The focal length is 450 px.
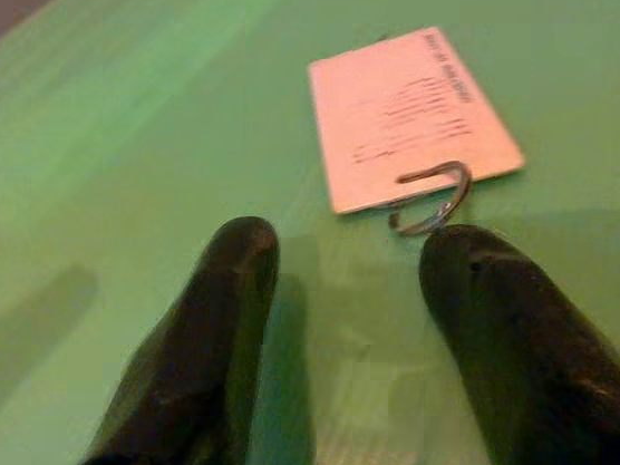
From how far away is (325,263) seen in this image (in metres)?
0.126

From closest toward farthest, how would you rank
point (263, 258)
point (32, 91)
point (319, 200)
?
point (263, 258) → point (319, 200) → point (32, 91)

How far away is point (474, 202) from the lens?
12.0 cm

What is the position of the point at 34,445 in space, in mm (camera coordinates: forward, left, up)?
(124, 74, -57)

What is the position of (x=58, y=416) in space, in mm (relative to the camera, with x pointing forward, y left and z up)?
(127, 69, -51)

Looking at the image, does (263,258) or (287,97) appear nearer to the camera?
(263,258)

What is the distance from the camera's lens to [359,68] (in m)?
0.161

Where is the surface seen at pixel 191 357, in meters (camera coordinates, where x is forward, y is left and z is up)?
(0.062, 0.016, -0.017)

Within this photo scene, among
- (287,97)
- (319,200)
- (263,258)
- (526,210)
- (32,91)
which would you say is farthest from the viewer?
(32,91)

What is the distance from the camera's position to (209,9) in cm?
25.4

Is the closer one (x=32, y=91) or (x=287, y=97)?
(x=287, y=97)

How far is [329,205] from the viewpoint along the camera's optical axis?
13.8 centimetres

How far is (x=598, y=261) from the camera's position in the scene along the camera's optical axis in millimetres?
102

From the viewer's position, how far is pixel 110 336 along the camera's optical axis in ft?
0.446

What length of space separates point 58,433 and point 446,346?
0.343 ft

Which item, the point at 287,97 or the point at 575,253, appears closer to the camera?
the point at 575,253

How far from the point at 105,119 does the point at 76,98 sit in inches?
1.69

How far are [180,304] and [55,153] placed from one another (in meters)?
0.183

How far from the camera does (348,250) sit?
4.97 inches

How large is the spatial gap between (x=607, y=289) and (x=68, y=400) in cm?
14.1

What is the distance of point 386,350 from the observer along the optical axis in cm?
10.6

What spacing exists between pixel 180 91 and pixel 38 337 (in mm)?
121

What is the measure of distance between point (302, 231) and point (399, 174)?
1.31 inches
